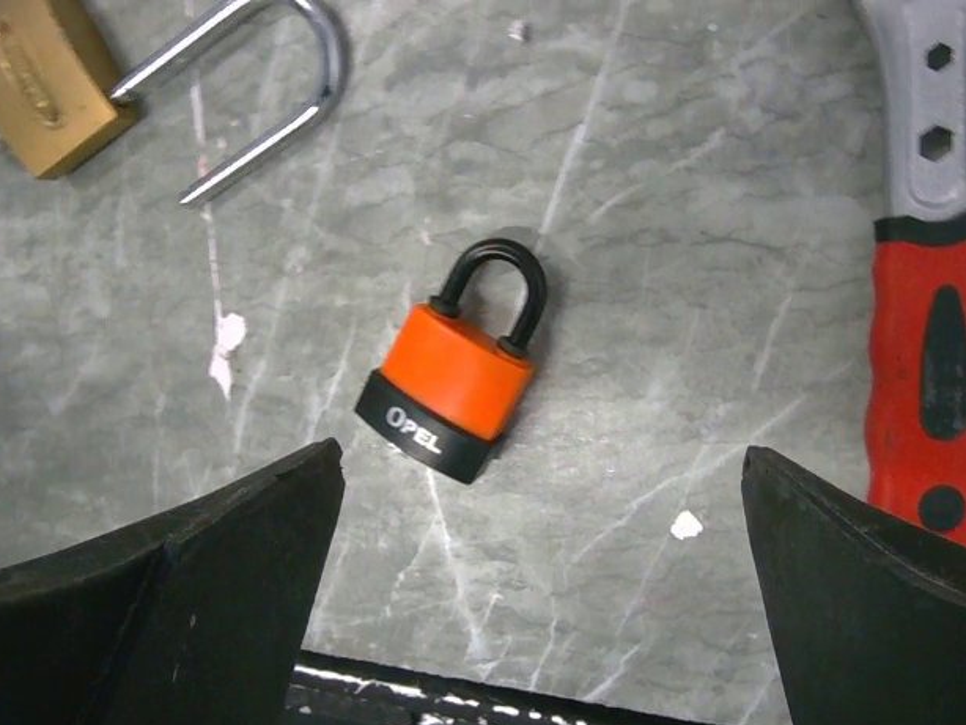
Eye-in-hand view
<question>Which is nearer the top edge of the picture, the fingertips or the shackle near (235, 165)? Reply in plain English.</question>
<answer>The shackle near (235, 165) is nearer the top of the picture than the fingertips.</answer>
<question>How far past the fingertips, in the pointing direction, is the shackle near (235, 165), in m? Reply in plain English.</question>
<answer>Along the tool axis, the shackle near (235, 165) sits beyond the tool tip by 0.118 meters.</answer>
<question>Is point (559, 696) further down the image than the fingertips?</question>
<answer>Yes.</answer>
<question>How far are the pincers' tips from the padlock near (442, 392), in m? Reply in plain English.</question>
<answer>Distance from the claw tips to the padlock near (442, 392) is estimated at 0.067 meters.</answer>
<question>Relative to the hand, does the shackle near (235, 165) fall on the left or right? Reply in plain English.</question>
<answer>In this image, the shackle near (235, 165) sits on the gripper's left.</answer>
